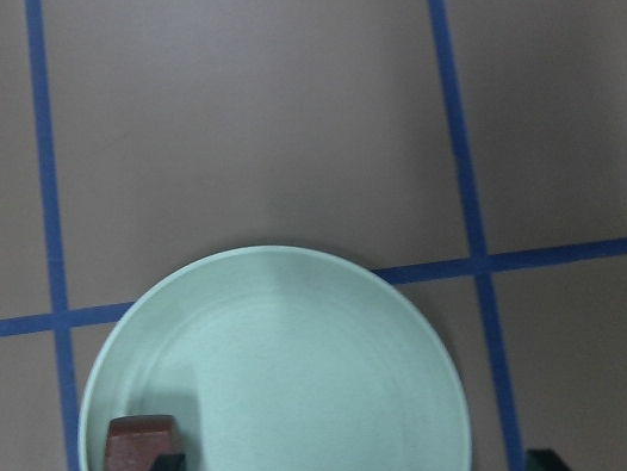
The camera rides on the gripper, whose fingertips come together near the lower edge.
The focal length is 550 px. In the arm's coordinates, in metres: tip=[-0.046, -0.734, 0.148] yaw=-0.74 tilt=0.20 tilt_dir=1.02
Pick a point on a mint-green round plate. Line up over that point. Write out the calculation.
Mint-green round plate: pixel (309, 386)
Going straight down, the gripper lands at: (341, 395)
Gap right in the image: about -0.017 m
Gap up in the image: about 0.005 m
Image right, in the arm's axes = (cos(yaw), sin(yaw)) = (cos(-0.74), sin(-0.74)) = (0.738, -0.674)
Image up, in the arm's axes = (-sin(yaw), cos(yaw)) = (0.674, 0.738)
Move = gap right * image right + gap up * image up = -0.017 * (0.738, -0.674) + 0.005 * (0.674, 0.738) = (-0.009, 0.015) m
Target = tip + move = (-0.046, -0.734) + (-0.009, 0.015) = (-0.055, -0.719) m
Length of the move = sqrt((-0.009)^2 + 0.015^2) = 0.017 m
Already lined up (within 0.02 m)? 0.017 < 0.02, so yes
